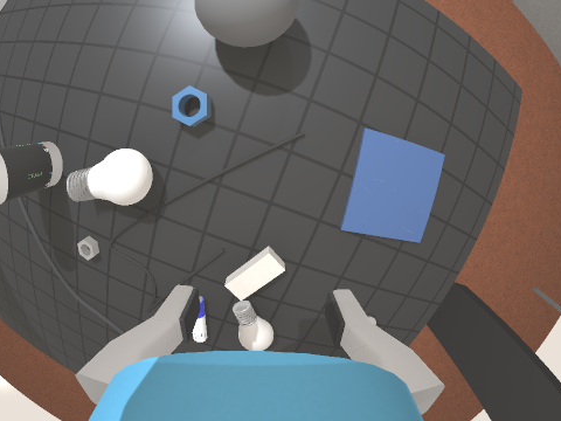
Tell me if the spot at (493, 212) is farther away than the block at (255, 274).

Yes.

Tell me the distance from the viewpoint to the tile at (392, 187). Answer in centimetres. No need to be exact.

About 20 centimetres.

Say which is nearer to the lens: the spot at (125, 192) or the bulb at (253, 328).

The spot at (125, 192).

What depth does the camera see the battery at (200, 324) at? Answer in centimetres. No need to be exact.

About 21 centimetres.

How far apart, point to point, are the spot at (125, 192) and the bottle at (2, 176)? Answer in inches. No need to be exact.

About 4 inches.

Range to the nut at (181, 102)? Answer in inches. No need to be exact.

About 6 inches.

